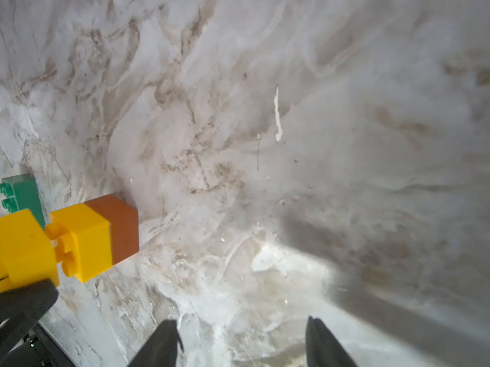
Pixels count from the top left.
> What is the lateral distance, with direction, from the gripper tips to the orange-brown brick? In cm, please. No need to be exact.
Left 8 cm
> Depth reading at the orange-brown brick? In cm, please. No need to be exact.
Roughly 16 cm
